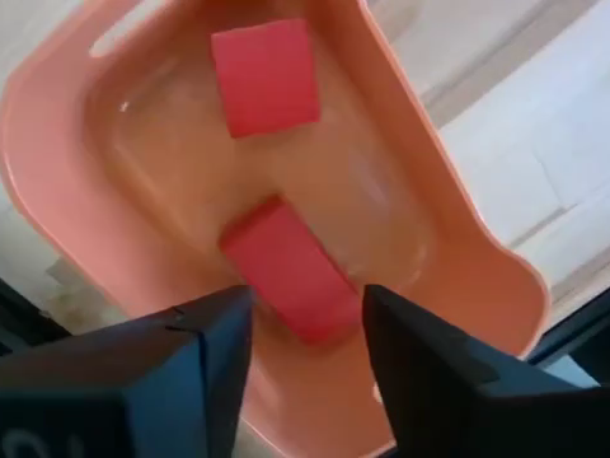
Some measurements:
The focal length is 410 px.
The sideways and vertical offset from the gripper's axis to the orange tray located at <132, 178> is 2.5 inches to the left and 0.8 inches up.
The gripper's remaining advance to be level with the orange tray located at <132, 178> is 2.4 inches.
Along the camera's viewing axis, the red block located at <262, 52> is 4.8 inches out.
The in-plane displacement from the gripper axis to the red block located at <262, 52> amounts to 0.5 inches to the left and 2.5 inches up.
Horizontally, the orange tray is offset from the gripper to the left.
